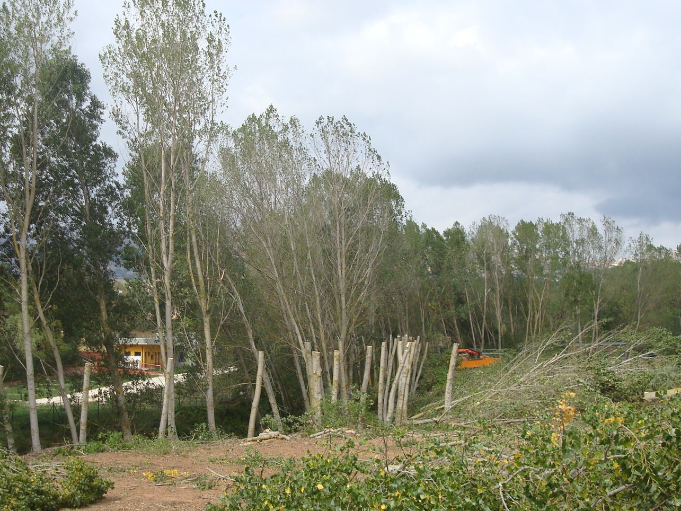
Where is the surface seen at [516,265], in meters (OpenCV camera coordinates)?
(10.82, 0.61, 43.05)

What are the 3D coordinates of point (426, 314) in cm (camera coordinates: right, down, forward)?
(453, 314, 3645)

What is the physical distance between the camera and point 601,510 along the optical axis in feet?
15.3

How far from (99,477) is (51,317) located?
1185 centimetres

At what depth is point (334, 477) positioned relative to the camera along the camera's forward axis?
554 centimetres

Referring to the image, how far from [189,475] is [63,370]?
42.5 feet

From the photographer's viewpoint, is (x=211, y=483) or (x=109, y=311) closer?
(x=211, y=483)

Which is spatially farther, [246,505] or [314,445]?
[314,445]

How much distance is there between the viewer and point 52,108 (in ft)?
58.1

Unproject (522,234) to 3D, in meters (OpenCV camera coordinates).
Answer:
(11.39, -1.32, 43.78)

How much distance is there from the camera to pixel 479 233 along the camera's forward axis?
141ft

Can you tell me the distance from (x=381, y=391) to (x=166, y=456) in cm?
624

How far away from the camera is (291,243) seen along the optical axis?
19.6m

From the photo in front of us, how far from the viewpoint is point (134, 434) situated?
19.1 metres

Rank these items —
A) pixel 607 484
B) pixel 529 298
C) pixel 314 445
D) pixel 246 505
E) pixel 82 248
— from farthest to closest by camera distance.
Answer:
pixel 529 298 → pixel 82 248 → pixel 314 445 → pixel 246 505 → pixel 607 484

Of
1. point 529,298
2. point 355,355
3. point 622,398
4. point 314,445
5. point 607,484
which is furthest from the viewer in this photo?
point 529,298

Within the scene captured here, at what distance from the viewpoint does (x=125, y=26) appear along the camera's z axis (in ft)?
56.3

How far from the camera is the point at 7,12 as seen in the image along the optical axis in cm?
1566

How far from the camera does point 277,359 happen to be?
2422 centimetres

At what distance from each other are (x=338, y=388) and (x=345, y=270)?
3.56 meters

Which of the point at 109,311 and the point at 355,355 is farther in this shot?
the point at 355,355

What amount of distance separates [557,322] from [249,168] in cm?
2560

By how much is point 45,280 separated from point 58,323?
1.53 m
